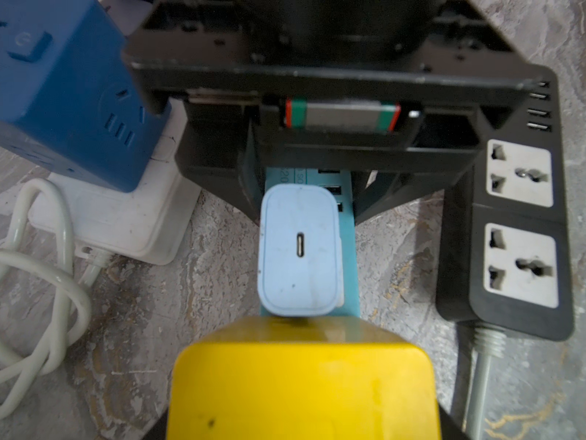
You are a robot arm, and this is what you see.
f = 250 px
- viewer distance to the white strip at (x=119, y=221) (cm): 13.8
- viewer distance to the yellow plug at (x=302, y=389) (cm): 4.8
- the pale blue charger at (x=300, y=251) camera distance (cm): 8.3
